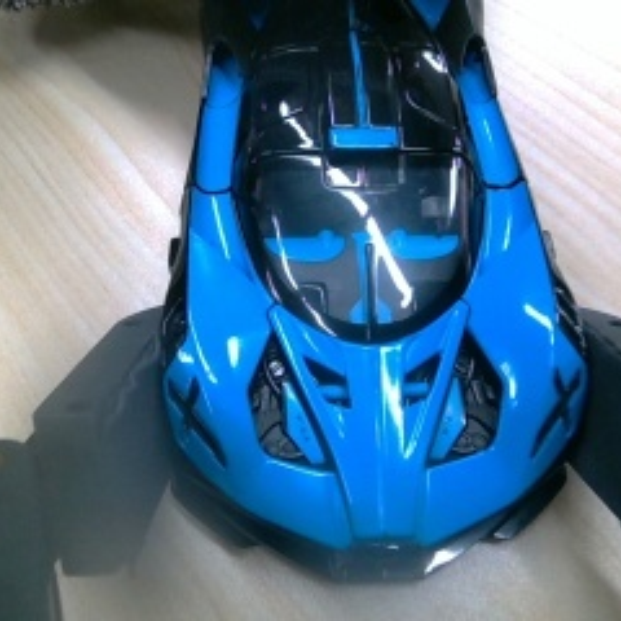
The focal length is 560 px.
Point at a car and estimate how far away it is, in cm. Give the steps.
Pixel: (373, 342)
Edges: (169, 289), (567, 289)
Size in pixels = 567 - 169 = 398 px
Actual size ≈ 5.8 cm
Distance from the camera = focal length * actual size / size in pixels = 560 * 5.8 / 398 = 8.2 cm
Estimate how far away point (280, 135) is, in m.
0.087
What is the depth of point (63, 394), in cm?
6.6
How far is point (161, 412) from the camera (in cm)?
8.1
